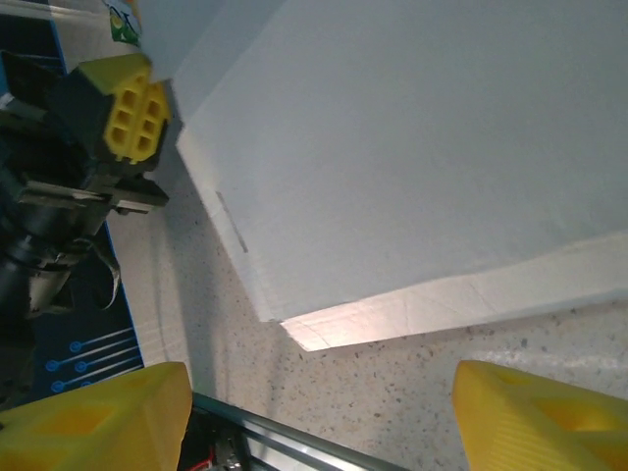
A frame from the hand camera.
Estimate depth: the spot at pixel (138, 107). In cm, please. 23.9
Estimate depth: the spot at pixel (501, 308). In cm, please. 15.9
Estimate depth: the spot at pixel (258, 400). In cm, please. 35.1
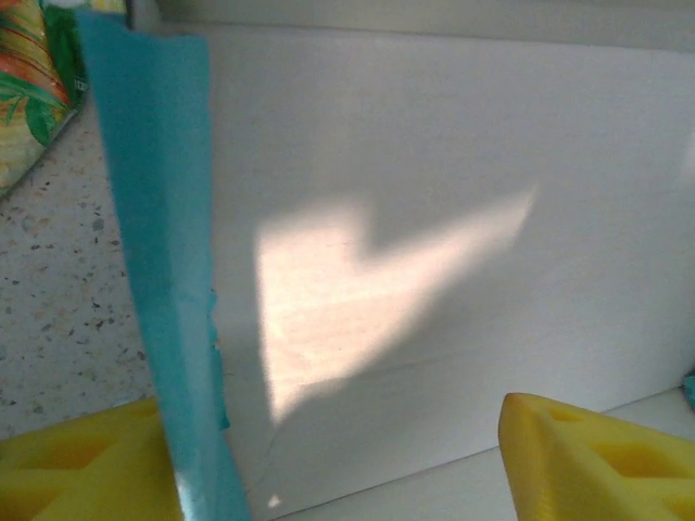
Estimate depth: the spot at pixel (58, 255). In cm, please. 15.7
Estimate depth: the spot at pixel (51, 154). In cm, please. 16.7
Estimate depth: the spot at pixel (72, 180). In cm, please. 16.6
